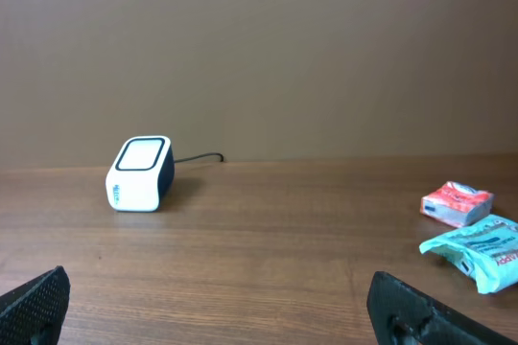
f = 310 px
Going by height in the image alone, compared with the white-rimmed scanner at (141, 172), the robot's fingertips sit lower.
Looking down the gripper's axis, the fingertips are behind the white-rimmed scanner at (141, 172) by 36.6 cm.
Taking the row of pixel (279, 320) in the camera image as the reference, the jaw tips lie above it.
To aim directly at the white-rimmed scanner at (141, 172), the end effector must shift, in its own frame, down.
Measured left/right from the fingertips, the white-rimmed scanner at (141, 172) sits 12.3 cm to the left.
